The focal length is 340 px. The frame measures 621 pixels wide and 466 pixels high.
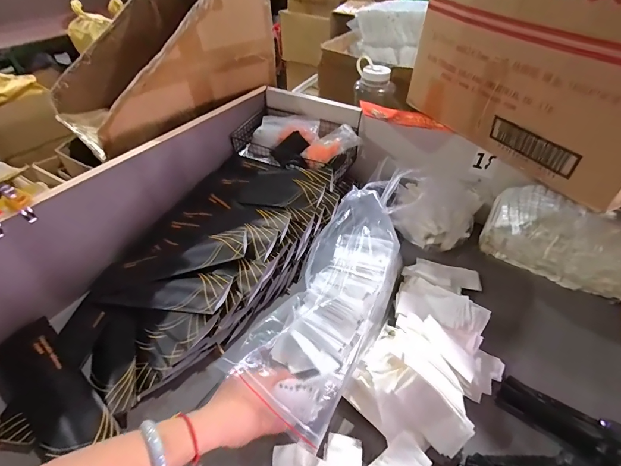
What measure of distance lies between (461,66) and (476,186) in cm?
24.9

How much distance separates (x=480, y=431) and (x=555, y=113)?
472 millimetres

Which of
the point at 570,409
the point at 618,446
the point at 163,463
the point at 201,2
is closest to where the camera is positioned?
the point at 163,463

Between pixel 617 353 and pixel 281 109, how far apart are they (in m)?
0.848

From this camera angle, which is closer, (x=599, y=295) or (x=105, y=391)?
(x=105, y=391)

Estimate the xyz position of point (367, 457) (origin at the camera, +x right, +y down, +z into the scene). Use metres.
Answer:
(0.074, 0.290, 0.439)

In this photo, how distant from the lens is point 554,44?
477mm

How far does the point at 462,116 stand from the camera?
0.659 meters

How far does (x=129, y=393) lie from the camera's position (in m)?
0.478

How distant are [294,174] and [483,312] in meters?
0.444

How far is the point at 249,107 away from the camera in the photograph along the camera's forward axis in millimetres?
830

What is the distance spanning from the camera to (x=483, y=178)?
72.1 cm

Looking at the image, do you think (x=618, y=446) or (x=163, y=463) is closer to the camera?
(x=163, y=463)

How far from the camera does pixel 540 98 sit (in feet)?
1.677

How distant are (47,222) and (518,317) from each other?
80.9cm

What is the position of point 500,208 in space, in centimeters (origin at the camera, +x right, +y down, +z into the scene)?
(37.8, -4.9, 67.6)

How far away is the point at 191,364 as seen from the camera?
52.2cm

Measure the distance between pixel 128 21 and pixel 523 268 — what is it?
1140 mm

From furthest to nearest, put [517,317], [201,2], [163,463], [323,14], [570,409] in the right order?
1. [323,14]
2. [201,2]
3. [517,317]
4. [570,409]
5. [163,463]

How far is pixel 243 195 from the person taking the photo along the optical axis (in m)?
0.699

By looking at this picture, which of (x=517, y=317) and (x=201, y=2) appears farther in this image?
(x=201, y=2)

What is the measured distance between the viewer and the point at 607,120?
1.503 ft

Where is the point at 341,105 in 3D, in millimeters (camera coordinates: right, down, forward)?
(75, -314, 837)
